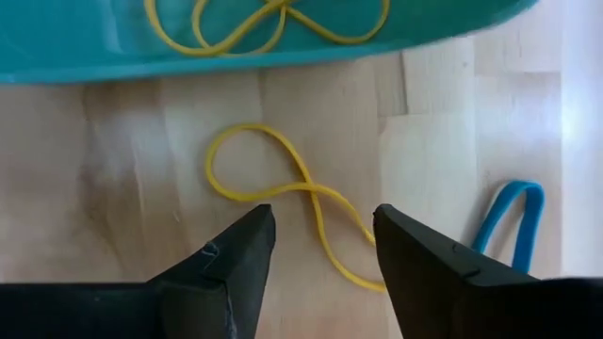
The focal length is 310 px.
Input: the camera and point x=186, y=178 less than 9 in apart? Write 1 for yes and 0 for no.
Output: 1
Input: Point x=550, y=15 — depth? Round it.
Output: 5 in.
Input: If I'm looking through this camera, how far away is point x=264, y=313? Round it.
Output: Roughly 5 in from the viewpoint.
